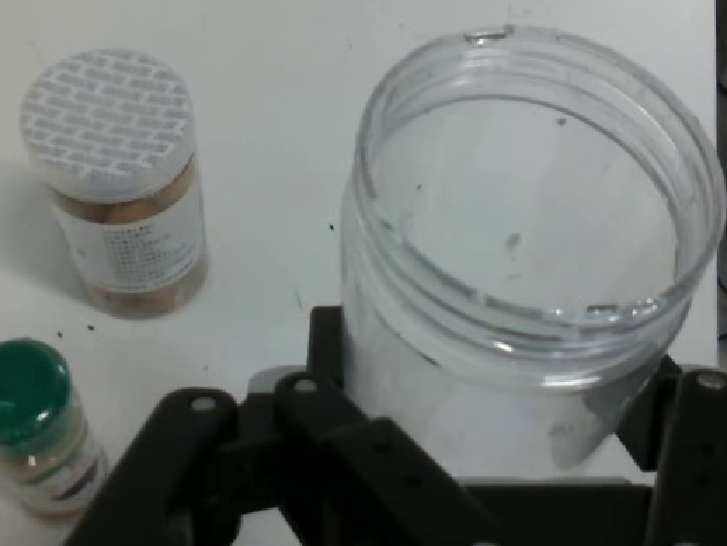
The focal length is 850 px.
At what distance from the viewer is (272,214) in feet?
1.449

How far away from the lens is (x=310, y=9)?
513 millimetres

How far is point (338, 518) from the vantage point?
0.119 m

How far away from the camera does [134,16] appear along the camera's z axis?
1.629ft

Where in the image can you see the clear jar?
(535, 265)

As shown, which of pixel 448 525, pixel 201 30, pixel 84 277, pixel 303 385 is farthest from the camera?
pixel 201 30

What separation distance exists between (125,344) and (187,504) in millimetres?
291

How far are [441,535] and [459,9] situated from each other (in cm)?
47.2

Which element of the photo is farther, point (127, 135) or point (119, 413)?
point (119, 413)

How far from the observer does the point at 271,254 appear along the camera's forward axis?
1.412ft

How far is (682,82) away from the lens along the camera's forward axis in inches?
20.18

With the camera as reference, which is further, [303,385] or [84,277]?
[84,277]

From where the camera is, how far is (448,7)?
0.525m

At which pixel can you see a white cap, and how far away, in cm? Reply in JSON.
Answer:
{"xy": [108, 120], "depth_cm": 31.8}

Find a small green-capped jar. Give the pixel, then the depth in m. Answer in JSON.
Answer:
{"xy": [23, 425], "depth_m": 0.275}

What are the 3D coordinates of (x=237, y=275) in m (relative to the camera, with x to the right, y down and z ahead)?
(-0.063, 0.001, 0.422)

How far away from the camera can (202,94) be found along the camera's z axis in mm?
475

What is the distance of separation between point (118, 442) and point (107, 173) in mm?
134

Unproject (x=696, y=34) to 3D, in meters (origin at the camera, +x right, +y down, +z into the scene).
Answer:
(0.205, -0.148, 0.532)

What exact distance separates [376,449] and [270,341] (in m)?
0.295
